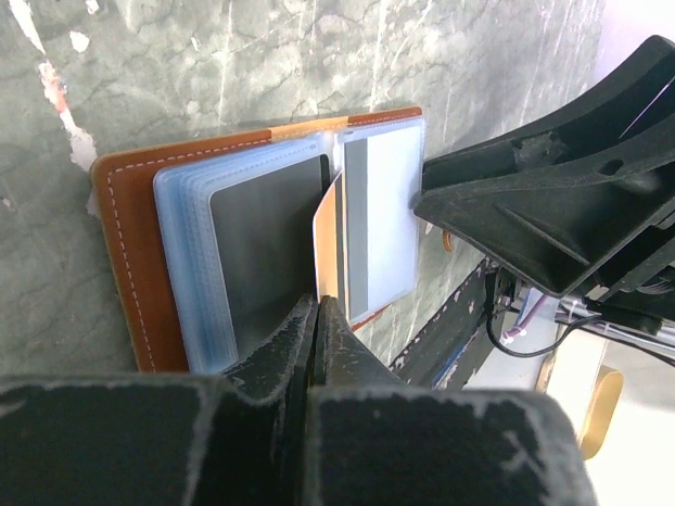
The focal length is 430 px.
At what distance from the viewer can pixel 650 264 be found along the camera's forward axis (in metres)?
0.182

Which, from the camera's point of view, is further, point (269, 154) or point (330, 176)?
point (330, 176)

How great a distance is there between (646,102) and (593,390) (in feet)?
2.531

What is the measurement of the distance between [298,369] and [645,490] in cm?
109.0

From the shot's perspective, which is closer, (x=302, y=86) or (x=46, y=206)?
(x=46, y=206)

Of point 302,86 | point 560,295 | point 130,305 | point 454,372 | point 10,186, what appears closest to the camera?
point 10,186

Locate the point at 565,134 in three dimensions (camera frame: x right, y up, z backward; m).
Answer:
(0.108, 0.056, -0.198)

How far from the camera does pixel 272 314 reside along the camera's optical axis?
0.489 ft

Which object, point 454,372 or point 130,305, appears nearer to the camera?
point 130,305

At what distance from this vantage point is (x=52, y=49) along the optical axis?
0.093 meters

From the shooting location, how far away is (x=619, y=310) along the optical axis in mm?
356

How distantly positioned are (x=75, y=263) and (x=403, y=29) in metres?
0.166

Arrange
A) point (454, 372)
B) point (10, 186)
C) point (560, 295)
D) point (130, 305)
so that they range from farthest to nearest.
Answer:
point (454, 372), point (560, 295), point (130, 305), point (10, 186)

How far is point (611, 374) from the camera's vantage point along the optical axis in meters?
0.818

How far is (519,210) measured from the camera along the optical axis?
0.192 meters

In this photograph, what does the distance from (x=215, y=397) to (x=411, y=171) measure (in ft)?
0.595

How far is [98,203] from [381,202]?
0.118 meters

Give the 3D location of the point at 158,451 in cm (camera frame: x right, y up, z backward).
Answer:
(-1.3, -1.5, -3.1)

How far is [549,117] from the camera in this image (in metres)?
0.205

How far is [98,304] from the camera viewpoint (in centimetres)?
11.4

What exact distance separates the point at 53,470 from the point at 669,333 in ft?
2.686

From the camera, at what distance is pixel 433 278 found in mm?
285

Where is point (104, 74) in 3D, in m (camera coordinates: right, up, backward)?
(-0.057, 0.043, -0.103)
